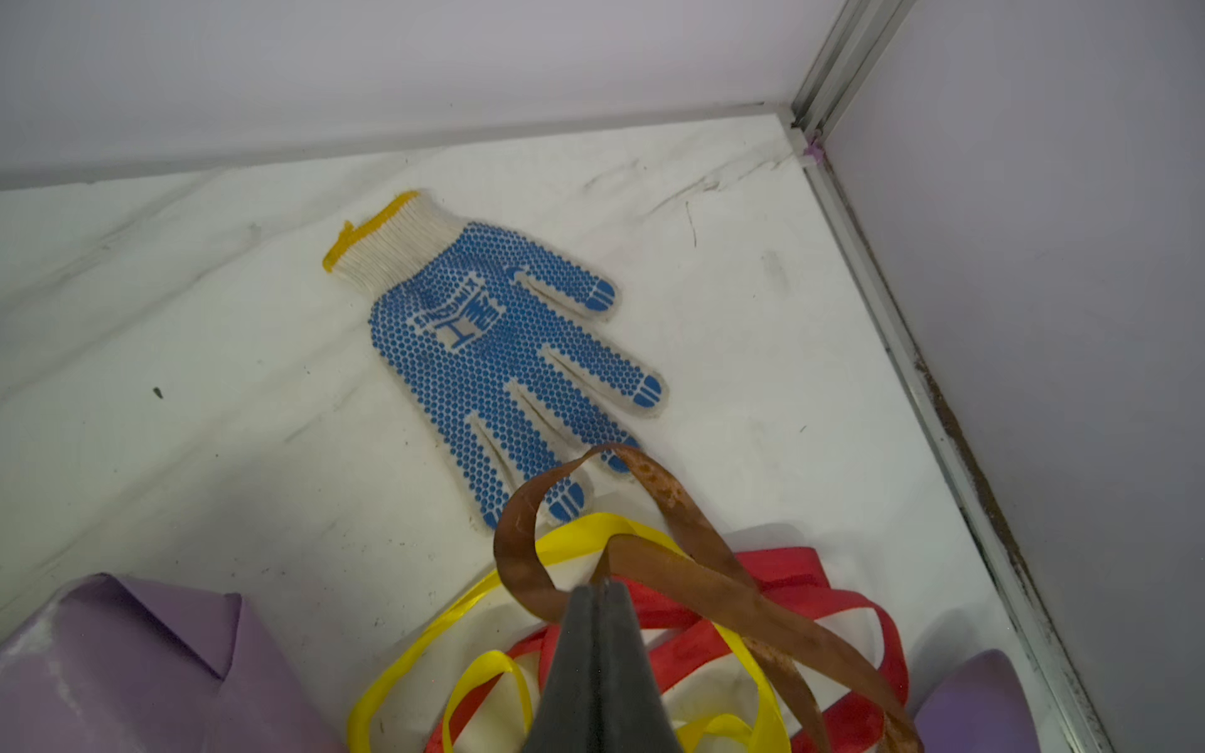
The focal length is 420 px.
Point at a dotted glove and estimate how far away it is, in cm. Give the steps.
Pixel: (483, 307)
Endpoints: (416, 192), (580, 453)
Size in pixels = √((580 - 416)² + (453 - 192)²) = 308 px
Real size ≈ 19.3 cm
Distance from the camera = focal length × real size / size in pixels = 420 × 19.3 / 308 = 26.3 cm
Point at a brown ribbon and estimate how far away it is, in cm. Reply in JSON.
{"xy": [709, 584], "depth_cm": 20.7}
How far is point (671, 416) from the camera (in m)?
0.256
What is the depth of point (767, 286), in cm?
29.5
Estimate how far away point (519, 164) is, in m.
0.311
